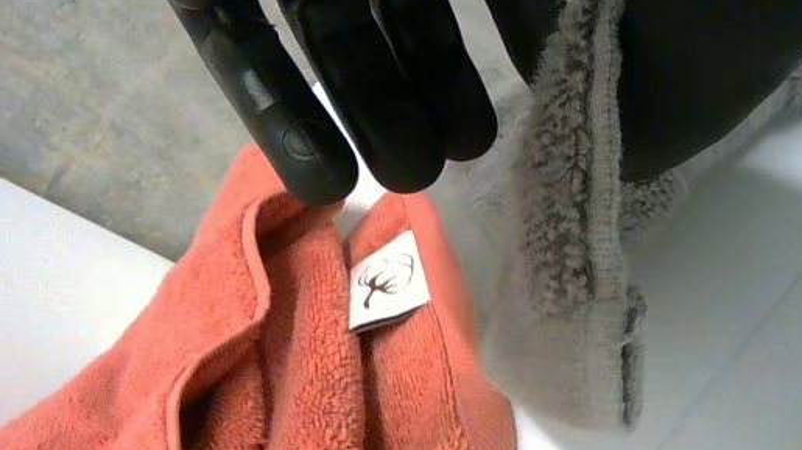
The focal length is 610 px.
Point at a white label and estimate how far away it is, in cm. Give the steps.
Position in the image: (388, 281)
Endpoints: (350, 291), (422, 269)
Size in pixels = √((422 − 350)² + (291 − 269)²) = 75 px
Actual size ≈ 3.2 cm
Depth = focal length × actual size / size in pixels = 610 × 3.2 / 75 = 26.0 cm
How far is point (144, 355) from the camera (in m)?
0.288
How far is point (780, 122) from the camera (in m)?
0.160
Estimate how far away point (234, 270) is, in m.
0.250
